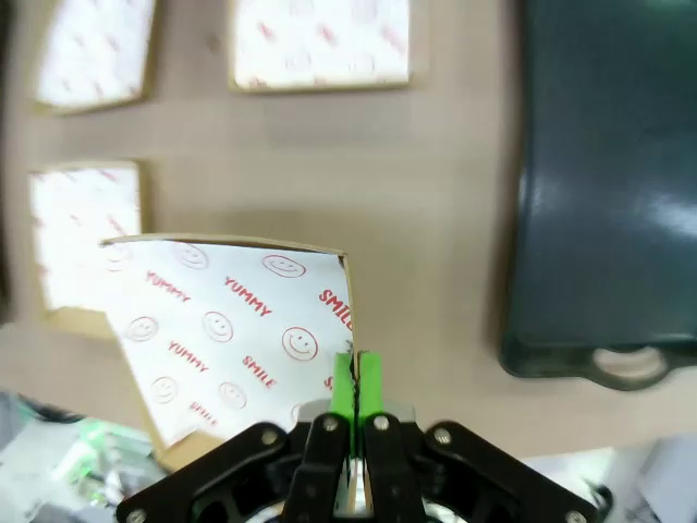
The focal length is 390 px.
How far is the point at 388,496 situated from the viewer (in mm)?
77

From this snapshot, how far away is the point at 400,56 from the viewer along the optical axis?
0.813 feet

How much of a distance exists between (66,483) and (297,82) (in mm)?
677

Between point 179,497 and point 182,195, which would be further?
point 182,195

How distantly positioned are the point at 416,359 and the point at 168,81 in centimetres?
29.7

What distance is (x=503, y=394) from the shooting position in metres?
0.32

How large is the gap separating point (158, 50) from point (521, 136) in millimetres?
287

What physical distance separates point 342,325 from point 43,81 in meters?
0.36

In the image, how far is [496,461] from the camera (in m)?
0.09

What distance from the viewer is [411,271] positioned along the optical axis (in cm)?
29.1

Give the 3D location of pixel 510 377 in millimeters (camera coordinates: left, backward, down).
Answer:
(-137, -310, 91)

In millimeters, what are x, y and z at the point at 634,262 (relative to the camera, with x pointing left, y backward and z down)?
(-241, -274, -7)

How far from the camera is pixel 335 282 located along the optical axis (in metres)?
0.14

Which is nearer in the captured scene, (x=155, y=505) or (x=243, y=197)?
(x=155, y=505)

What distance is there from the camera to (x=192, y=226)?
0.955 feet

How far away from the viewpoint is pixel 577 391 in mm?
312

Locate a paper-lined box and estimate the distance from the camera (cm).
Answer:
(218,327), 15.9 cm
